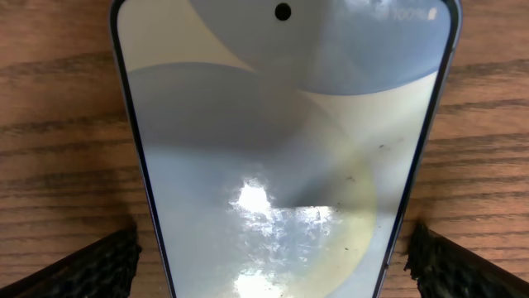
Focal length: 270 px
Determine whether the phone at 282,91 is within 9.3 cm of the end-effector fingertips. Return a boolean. True
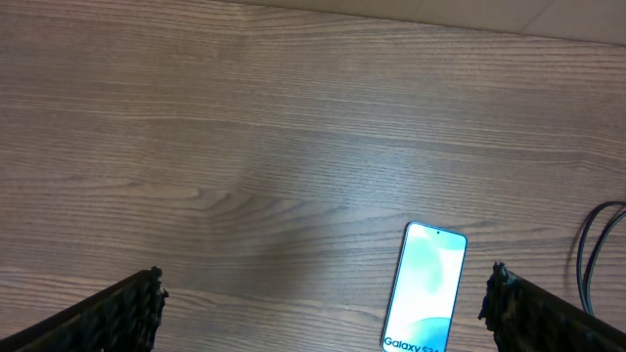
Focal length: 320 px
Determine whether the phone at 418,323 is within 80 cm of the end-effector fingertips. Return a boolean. True
